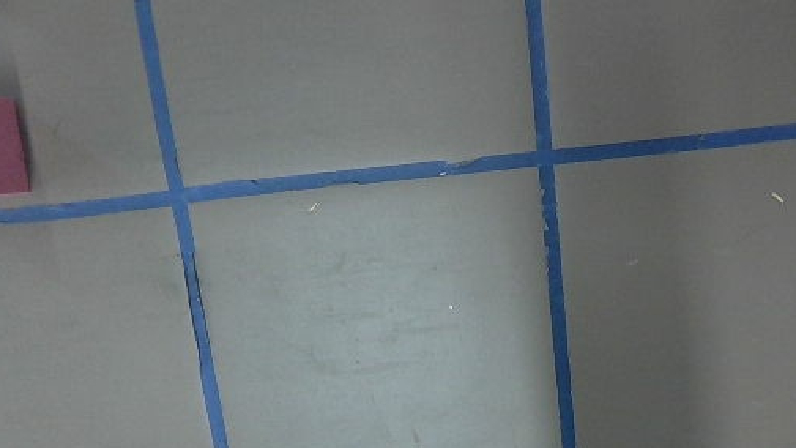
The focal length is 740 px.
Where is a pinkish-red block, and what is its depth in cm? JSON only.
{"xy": [5, 172], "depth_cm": 45.8}
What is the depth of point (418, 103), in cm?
46.8
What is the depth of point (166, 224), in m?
0.484
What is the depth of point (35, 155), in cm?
47.6
